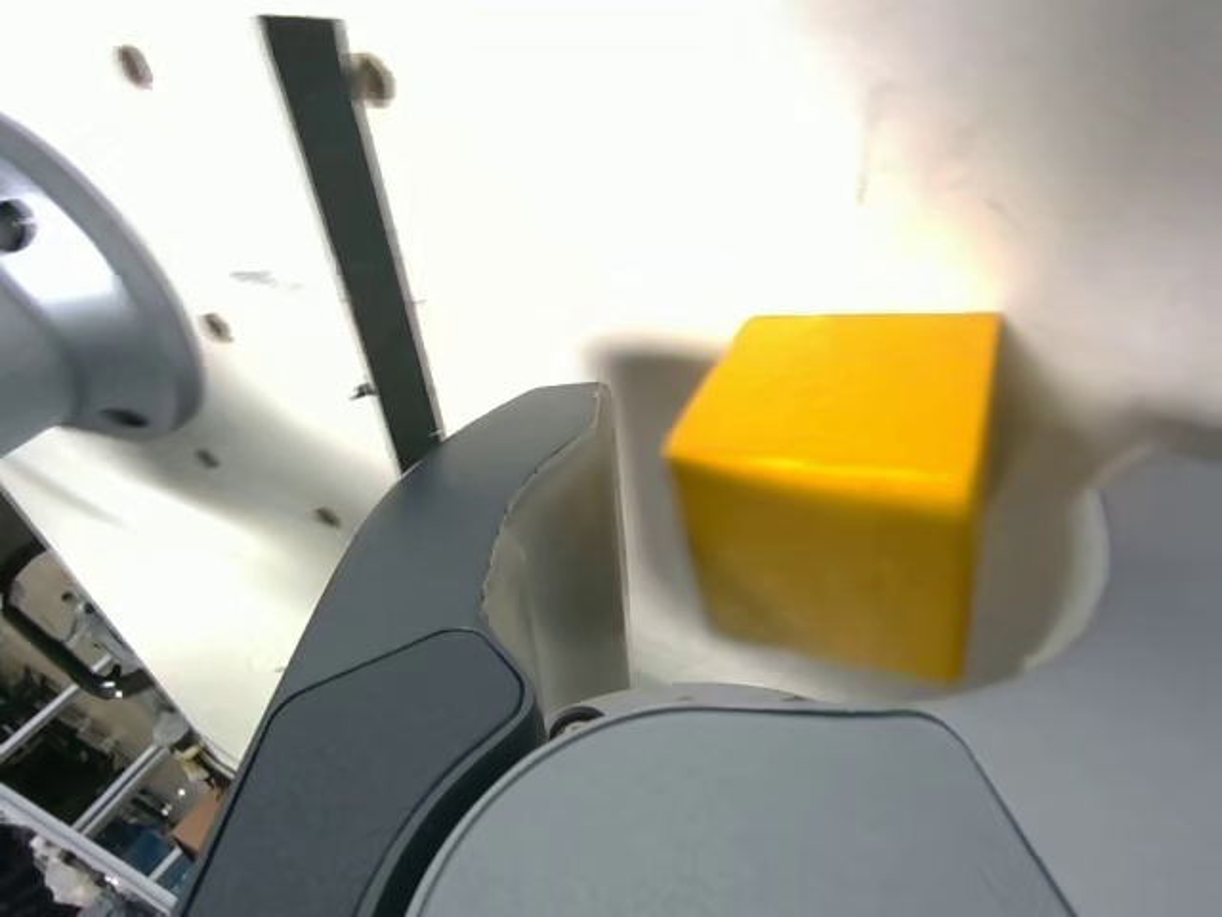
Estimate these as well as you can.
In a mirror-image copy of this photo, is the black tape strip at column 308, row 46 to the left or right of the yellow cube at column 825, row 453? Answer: right
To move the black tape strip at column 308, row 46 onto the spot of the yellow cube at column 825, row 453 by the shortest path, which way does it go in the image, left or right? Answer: right
